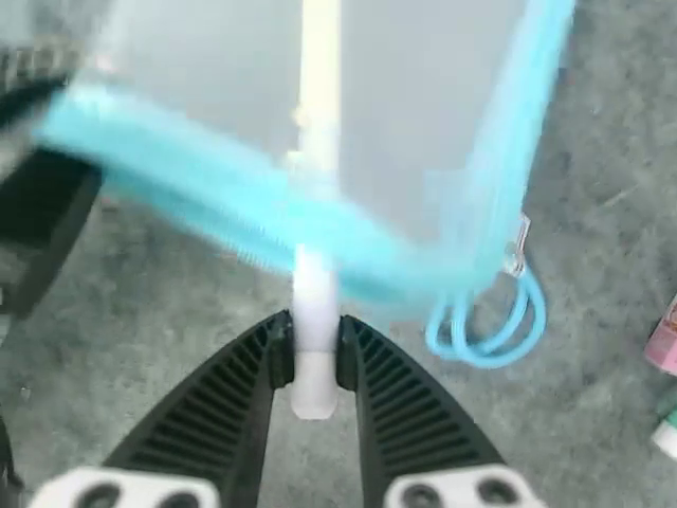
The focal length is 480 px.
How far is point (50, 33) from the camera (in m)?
0.210
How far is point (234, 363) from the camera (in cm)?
10.9
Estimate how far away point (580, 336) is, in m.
0.239
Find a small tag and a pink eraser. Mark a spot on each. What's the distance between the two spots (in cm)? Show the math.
Small tag: at (513, 267), depth ≈ 23.2 cm
Pink eraser: at (661, 348), depth ≈ 23.0 cm
Offset across the image ≈ 8.0 cm
Depth offset = 23.2 - 23.0 = 0.2 cm
Straight-line distance = sqrt(offset across the image^2 + depth offset^2) = sqrt(8.0^2 + 0.2^2) = 8.0 cm
